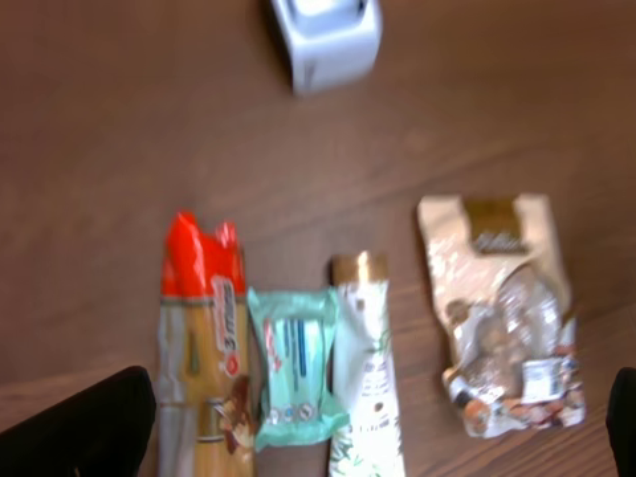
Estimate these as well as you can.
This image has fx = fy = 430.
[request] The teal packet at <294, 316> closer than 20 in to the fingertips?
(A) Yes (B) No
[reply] A
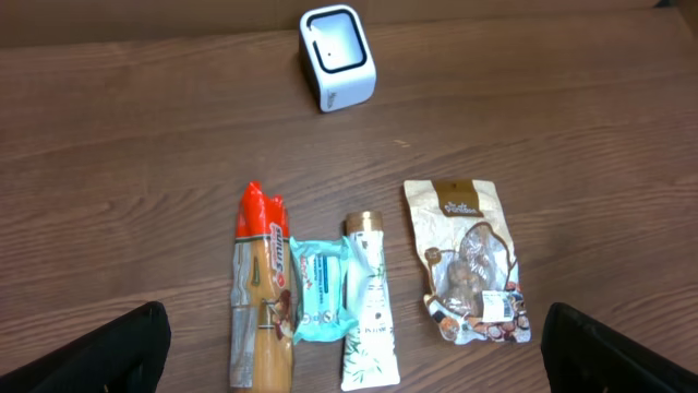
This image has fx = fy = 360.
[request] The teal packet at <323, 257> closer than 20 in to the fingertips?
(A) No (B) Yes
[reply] B
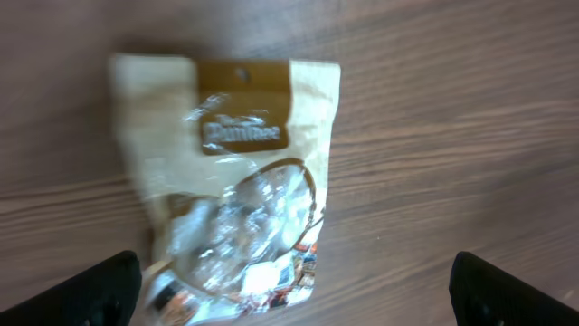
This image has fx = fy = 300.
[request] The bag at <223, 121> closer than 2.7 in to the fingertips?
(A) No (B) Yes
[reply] A
